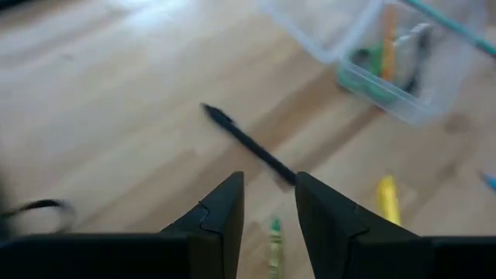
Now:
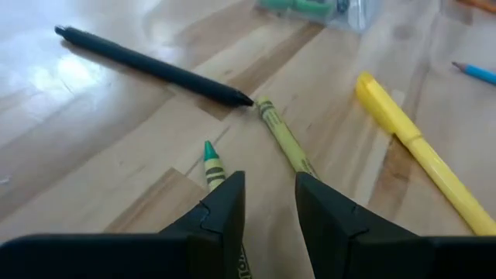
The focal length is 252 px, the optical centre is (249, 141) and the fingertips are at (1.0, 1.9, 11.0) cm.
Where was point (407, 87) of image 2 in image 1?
[421, 189]
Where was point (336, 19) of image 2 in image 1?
[396, 107]
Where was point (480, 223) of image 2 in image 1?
out of view
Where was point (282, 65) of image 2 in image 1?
[335, 151]
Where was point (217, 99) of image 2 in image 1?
[285, 176]
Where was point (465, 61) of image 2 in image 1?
[490, 173]
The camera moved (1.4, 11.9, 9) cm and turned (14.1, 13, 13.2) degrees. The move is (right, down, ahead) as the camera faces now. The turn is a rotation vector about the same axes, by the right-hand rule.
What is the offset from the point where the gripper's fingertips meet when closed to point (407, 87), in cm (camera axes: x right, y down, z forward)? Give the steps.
Match in image 1: (421, 189)
Lens distortion: small
Corrected for the turn = (421, 189) rotated by (-14.1, -13, -13.2) degrees = (367, 214)
Shift in y = 214 − 87 = 127 px
Pixels from centre = 214 − 141 = 73 px
Depth = (focal length × move down − pixels from centre × move ahead) / shift = (252 × 11.9 − 73 × 9) / 127 = (2998.8 − 657) / 127 = 2341.8 / 127 = 18.4 cm
Right of the camera = (x − centre x) × depth / focal length = (407 − 249) × 18.4 / 252 = 11.5 cm
Down from the camera = (y − centre y) × depth / focal length = (87 − 141) × 18.4 / 252 = -3.9 cm
From the fingertips = (right, down, depth) − fingertips = (11.5, -3.9, 18.4) − (1.0, 1.9, 11.0) = (10.5, -5.8, 7.4) cm
If I closed now, would that point be between the fingertips? no
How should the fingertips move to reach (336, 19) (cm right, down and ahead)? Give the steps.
Match in image 1: (396, 107)
Lens distortion: small
Corrected for the turn = (396, 107) rotated by (-14.1, -13, -13.2) degrees = (323, 146)
Shift in y = 146 − 19 = 127 px
Pixels from centre = 146 − 141 = 5 px
Depth = (focal length × move down − pixels from centre × move ahead) / shift = (252 × 11.9 − 5 × 9) / 127 = (2998.8 − 45) / 127 = 2953.8 / 127 = 23.3 cm
Right of the camera = (x − centre x) × depth / focal length = (336 − 249) × 23.3 / 252 = 8.0 cm
Down from the camera = (y − centre y) × depth / focal length = (19 − 141) × 23.3 / 252 = -11.3 cm
From the fingertips = (right, down, depth) − fingertips = (8.0, -11.3, 23.3) − (1.0, 1.9, 11.0) = (7.0, -13.2, 12.3) cm
If I closed now, would that point be between the fingertips? no
